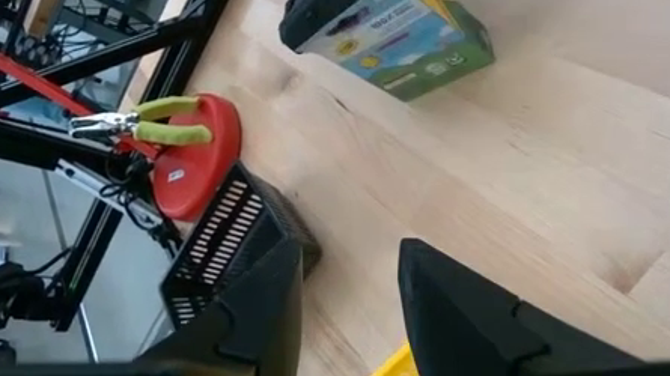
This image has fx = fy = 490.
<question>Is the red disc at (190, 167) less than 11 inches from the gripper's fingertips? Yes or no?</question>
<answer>No.</answer>
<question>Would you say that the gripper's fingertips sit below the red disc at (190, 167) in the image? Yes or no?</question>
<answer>Yes.</answer>
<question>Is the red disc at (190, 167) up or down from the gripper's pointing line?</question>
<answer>Down.</answer>
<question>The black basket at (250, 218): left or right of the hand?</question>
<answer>Left.</answer>
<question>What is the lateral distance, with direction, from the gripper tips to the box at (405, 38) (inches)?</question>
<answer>Right by 1.8 inches.</answer>
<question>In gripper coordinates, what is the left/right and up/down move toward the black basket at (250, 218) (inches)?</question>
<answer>Left by 2.6 inches, down by 5.4 inches.</answer>
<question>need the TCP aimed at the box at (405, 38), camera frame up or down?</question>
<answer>Up.</answer>
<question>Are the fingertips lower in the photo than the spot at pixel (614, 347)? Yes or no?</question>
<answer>No.</answer>
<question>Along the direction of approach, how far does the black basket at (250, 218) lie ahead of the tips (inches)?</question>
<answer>12.3 inches.</answer>
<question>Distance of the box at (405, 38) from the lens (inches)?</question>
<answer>11.9 inches.</answer>
